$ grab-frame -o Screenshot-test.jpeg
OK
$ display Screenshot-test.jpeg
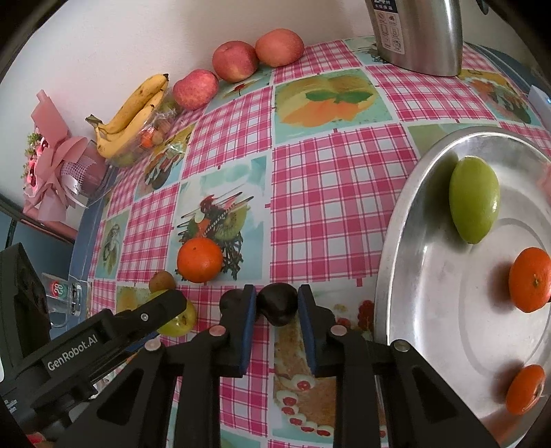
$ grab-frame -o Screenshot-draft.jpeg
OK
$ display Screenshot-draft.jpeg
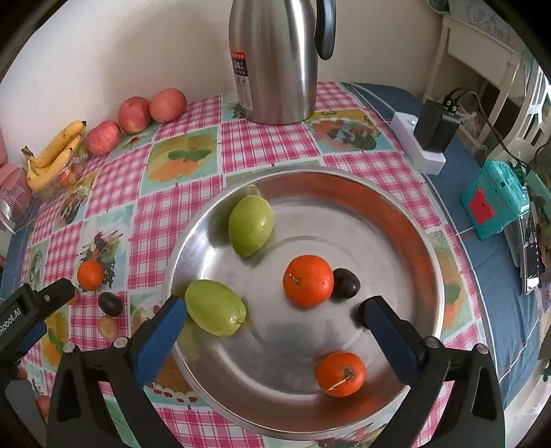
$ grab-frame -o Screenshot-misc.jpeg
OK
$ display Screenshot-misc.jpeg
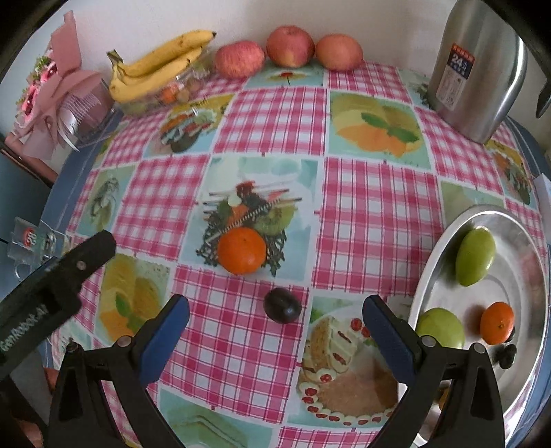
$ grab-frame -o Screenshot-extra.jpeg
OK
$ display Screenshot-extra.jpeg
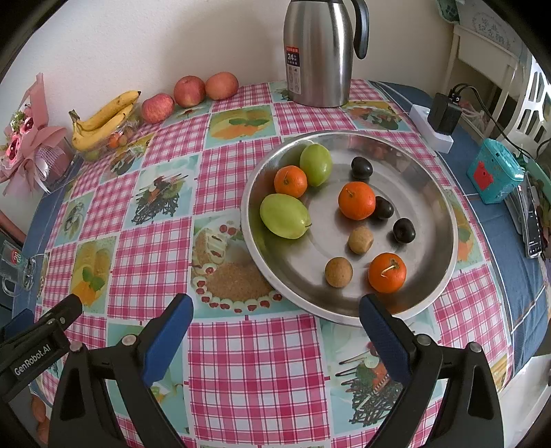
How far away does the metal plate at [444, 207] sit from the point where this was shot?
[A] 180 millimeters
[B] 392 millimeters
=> A
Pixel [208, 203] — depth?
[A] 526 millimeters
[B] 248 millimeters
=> B
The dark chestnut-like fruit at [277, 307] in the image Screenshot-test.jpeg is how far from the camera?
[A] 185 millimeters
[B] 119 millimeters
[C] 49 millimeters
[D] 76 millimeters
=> B
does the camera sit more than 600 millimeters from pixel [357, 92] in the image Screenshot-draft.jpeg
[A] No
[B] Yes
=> A
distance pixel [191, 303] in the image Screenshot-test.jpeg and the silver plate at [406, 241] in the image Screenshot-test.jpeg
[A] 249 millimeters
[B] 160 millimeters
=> B
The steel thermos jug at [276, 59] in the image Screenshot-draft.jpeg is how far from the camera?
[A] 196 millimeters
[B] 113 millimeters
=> A
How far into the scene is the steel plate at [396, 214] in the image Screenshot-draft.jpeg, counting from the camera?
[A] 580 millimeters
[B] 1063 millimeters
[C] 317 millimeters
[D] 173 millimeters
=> D
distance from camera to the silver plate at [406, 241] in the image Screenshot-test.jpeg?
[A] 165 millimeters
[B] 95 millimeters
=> B
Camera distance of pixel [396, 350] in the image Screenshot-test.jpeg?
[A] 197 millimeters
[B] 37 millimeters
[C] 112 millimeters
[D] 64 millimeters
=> D
